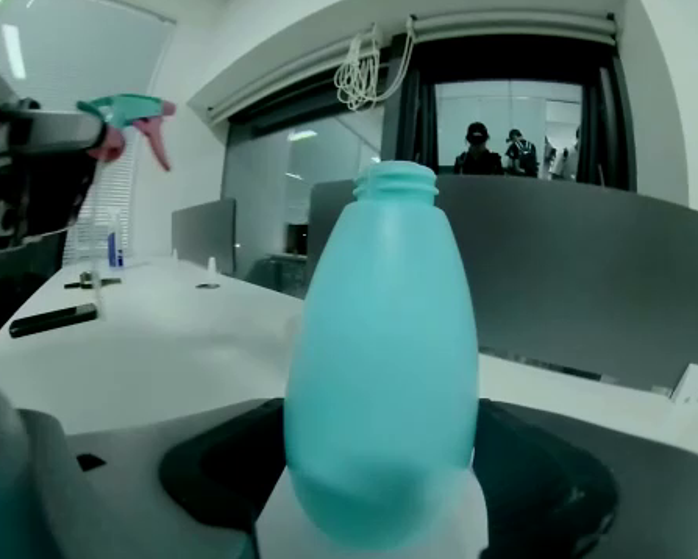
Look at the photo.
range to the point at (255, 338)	12.9in
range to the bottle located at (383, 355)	2.4in
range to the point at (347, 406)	2.4in
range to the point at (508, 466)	1.9in
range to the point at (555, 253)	8.8in
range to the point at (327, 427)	2.5in
